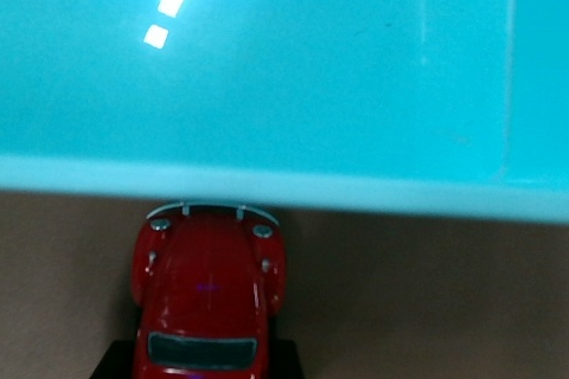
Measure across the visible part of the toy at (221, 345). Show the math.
Real size ≈ 3.6 cm
Edge pixels: (137, 341), (268, 348)
Apparent size = √((268 − 137)² + (348 − 341)²) = 131 px
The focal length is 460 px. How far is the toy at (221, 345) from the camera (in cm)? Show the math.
Depth = focal length × real size / apparent size = 460 × 3.6 / 131 = 12.6 cm
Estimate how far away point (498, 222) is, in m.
0.164
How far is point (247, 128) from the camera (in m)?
0.160
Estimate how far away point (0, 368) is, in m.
0.162
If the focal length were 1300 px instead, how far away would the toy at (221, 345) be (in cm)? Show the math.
Depth = focal length × real size / apparent size = 1300 × 3.6 / 131 = 35.7 cm
